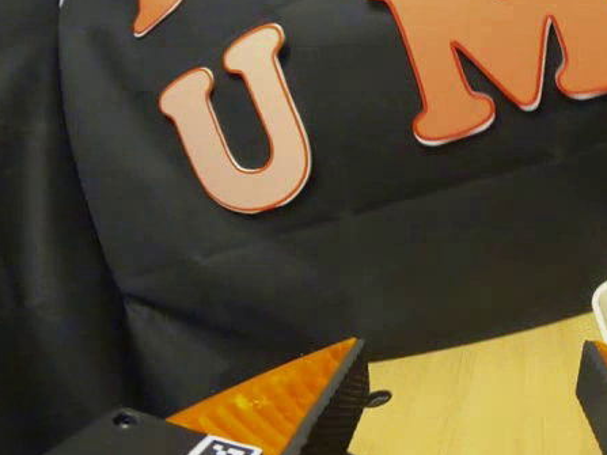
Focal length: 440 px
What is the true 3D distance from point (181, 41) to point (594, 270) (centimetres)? The straight-line distance between point (181, 41) and point (594, 270) is 86.4 centimetres.
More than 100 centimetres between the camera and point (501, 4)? no
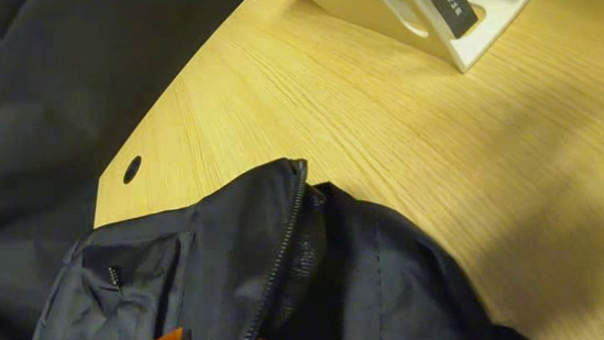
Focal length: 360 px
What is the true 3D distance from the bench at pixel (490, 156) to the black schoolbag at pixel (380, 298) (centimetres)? The straight-line distance between the bench at pixel (490, 156) and the black schoolbag at pixel (380, 298) is 11.6 centimetres.
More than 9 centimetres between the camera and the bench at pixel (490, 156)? yes
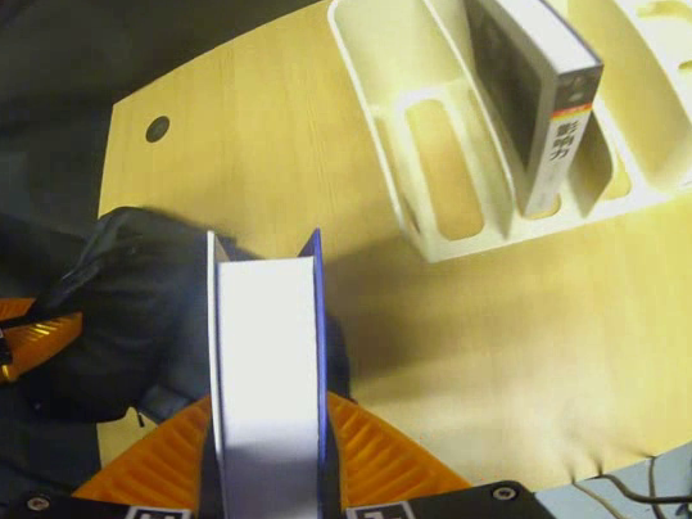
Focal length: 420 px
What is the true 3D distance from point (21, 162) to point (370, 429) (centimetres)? The straight-line distance between point (21, 162) and point (370, 429) is 97.0 centimetres.
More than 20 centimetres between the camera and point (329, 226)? yes
